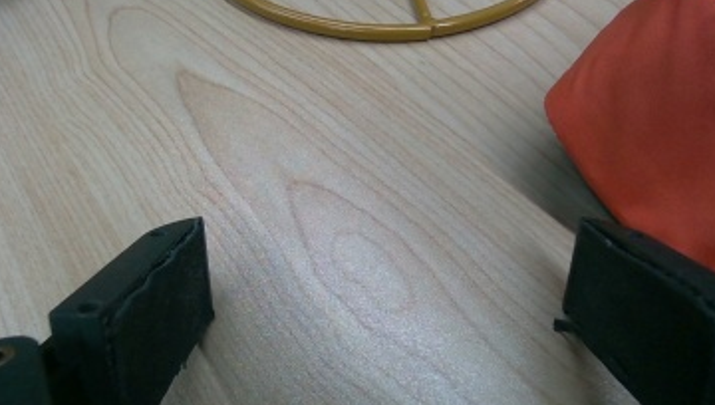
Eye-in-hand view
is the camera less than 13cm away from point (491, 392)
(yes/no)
Yes.
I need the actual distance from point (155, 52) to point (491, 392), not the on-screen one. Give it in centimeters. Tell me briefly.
approx 13.9cm
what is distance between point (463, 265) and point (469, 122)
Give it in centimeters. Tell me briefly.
Best guess: 4.5cm.
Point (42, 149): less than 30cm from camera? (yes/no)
Yes.
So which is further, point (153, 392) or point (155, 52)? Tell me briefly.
It would be point (155, 52).
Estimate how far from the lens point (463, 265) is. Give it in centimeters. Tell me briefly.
The camera is 10.4cm from point (463, 265).
